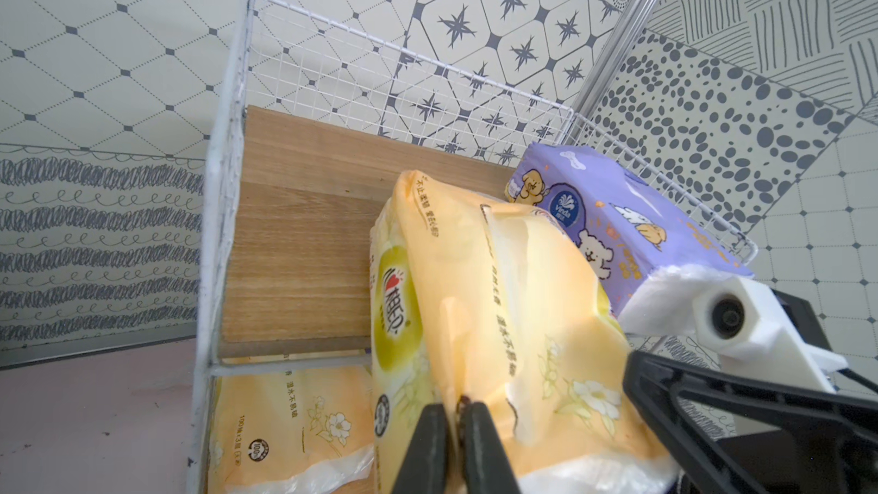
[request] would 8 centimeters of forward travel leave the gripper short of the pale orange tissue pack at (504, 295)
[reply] No.
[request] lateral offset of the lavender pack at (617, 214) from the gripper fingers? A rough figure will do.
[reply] From here, 4 inches to the right.
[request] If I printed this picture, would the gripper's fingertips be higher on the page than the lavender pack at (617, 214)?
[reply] No.
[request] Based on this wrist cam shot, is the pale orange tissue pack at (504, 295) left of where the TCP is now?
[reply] No.
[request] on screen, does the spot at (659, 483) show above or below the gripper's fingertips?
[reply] In the 2D image, the spot at (659, 483) is below the gripper's fingertips.
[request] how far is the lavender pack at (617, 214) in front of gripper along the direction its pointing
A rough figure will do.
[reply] Something like 5 inches.
